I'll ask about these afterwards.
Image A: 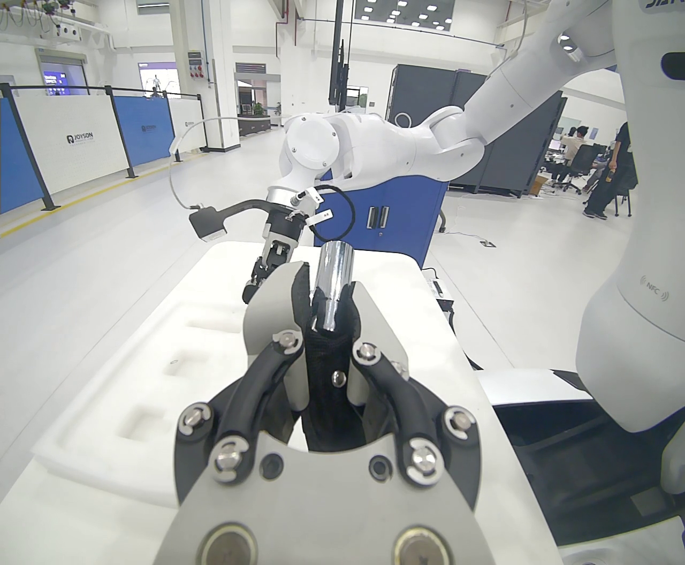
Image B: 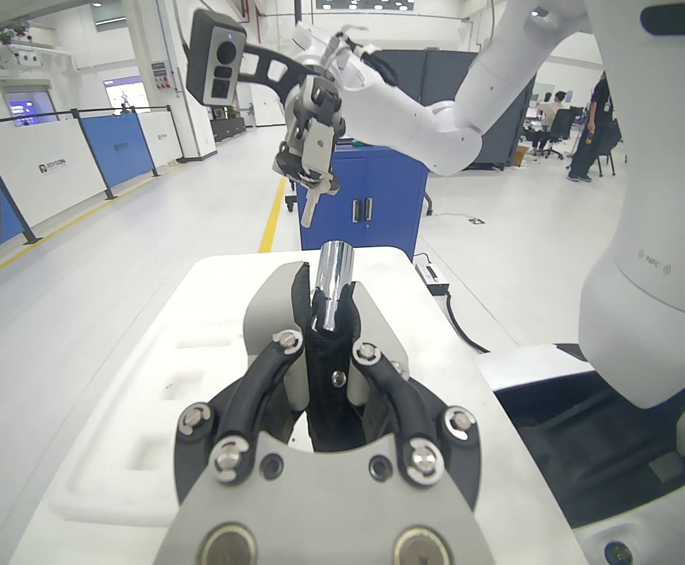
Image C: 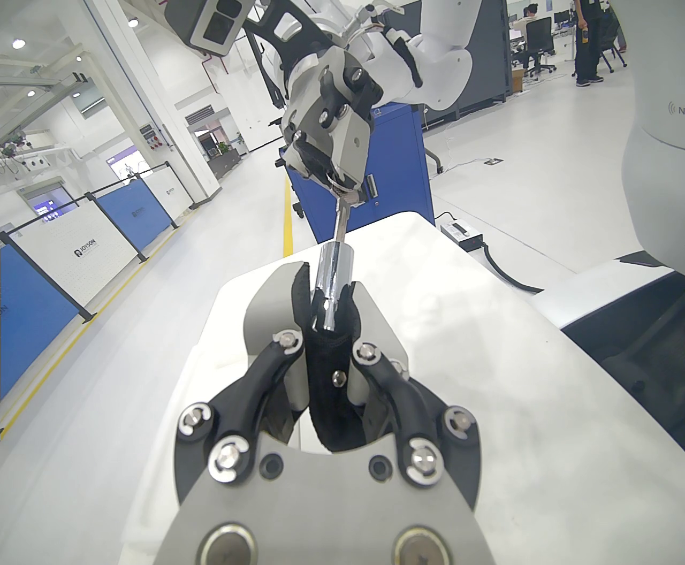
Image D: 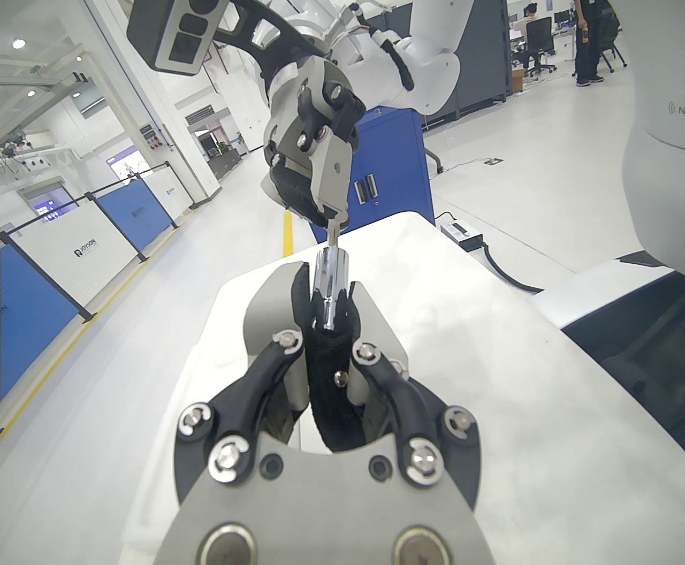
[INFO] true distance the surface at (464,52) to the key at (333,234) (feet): 16.0
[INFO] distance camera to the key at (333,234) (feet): 0.5
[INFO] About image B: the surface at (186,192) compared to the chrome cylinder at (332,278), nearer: chrome cylinder at (332,278)
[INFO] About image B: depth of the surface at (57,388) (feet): 3.5
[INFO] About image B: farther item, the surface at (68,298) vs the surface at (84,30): surface at (84,30)
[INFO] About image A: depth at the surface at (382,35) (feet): 16.9
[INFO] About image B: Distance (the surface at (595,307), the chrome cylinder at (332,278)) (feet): 1.5
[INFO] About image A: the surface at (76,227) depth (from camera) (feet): 7.2
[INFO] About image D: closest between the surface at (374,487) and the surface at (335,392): surface at (374,487)
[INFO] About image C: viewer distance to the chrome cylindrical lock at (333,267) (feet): 0.4
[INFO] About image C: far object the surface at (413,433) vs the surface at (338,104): surface at (338,104)
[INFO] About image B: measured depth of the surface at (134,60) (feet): 14.5
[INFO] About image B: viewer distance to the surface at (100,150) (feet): 11.1
